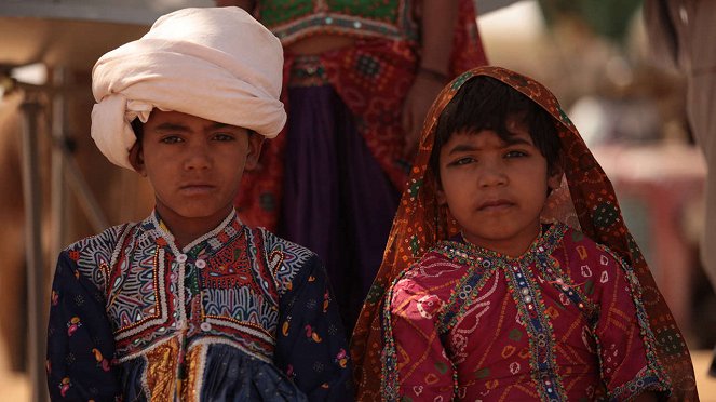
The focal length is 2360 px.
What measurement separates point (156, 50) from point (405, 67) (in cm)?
158

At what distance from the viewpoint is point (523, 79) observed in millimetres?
6194

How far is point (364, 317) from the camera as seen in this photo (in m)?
6.31

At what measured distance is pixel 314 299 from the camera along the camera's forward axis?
19.3 ft

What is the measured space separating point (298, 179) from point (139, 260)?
139cm

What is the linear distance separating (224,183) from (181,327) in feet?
1.47

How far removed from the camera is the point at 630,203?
2188cm

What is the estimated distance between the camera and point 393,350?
5.83 m

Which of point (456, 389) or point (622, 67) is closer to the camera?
point (456, 389)

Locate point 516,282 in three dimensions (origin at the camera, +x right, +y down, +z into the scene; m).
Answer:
(0.40, 0.20, 5.93)

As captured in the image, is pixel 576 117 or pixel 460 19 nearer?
pixel 460 19

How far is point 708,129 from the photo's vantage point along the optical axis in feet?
28.8

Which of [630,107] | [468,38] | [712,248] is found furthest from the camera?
[630,107]

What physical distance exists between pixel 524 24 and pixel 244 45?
27.0 meters

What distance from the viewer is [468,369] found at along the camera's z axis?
19.2ft

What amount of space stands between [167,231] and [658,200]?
16504 mm

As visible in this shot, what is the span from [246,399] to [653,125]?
2144cm

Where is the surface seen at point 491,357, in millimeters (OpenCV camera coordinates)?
(330, 385, 5830)

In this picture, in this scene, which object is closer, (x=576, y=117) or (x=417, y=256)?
(x=417, y=256)

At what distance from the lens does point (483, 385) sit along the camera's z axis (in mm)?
5826

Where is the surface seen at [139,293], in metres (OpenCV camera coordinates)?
(-0.53, 0.23, 5.80)

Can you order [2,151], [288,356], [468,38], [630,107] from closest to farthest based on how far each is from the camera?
[288,356] < [468,38] < [2,151] < [630,107]

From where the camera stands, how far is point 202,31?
598 cm
